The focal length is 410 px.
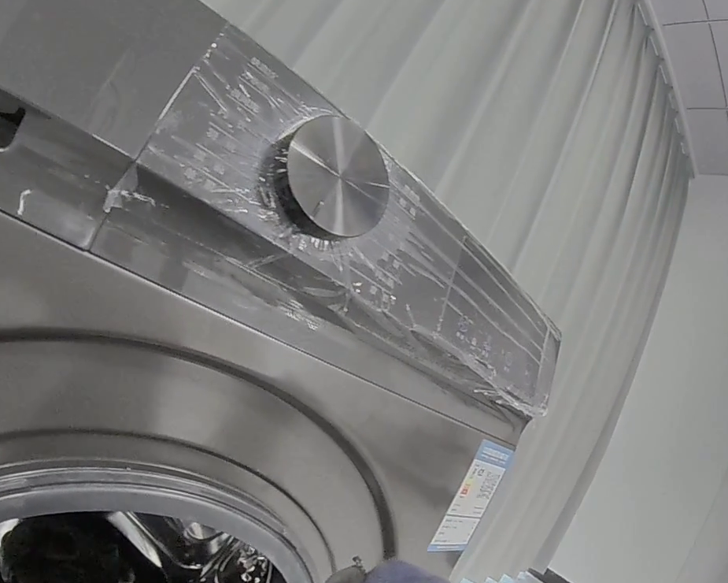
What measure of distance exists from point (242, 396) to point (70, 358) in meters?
0.086

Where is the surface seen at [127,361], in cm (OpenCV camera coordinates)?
(-10.7, 2.9, 16.8)

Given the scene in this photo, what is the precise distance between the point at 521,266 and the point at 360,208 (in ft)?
3.875

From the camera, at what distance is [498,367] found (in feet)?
1.000

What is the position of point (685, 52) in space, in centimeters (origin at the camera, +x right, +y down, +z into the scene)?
(177.0, -141.8, 178.1)

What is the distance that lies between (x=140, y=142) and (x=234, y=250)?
0.061m

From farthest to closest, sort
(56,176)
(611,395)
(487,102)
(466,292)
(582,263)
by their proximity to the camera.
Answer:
(611,395) → (582,263) → (487,102) → (466,292) → (56,176)

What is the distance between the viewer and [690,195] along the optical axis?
94.00 inches

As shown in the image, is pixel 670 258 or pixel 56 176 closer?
pixel 56 176

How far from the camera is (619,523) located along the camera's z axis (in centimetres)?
178.9

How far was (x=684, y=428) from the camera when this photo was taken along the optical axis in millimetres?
1811

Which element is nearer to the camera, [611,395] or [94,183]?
[94,183]

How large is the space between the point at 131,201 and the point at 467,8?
1.205 m

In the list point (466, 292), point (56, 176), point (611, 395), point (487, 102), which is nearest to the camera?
point (56, 176)

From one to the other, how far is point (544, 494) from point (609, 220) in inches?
51.81

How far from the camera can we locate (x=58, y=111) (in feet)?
0.425

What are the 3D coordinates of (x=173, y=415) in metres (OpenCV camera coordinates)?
(-0.096, 0.059, 0.186)

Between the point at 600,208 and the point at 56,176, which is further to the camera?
the point at 600,208

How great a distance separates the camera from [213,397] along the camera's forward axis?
195mm

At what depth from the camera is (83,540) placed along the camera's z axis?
0.348 metres

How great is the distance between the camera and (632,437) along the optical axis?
197.4 centimetres

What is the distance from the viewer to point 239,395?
202mm

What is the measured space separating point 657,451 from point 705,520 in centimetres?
47.2
